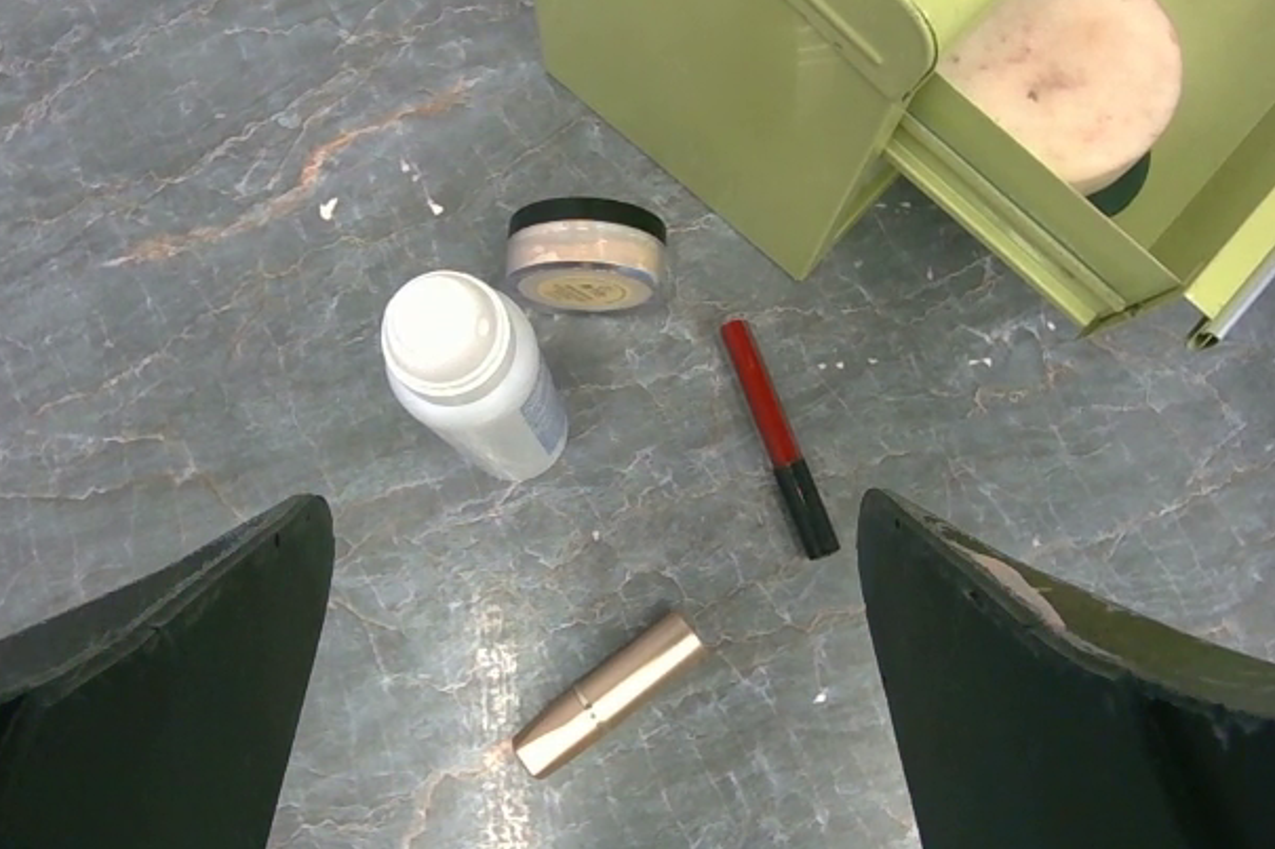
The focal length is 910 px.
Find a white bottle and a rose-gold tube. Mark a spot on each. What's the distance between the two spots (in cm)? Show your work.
White bottle: at (473, 386), depth ~ 23.7 cm
Rose-gold tube: at (629, 677), depth ~ 33.8 cm
Offset across the image ~ 11.5 cm
Depth offset = 33.8 - 23.7 = 10.1 cm
Distance = sqrt(offset across the image**2 + depth offset**2) = sqrt(11.5**2 + 10.1**2) = 15.3 cm
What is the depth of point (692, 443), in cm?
37.2
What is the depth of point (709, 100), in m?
0.317
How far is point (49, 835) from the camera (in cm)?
7.1
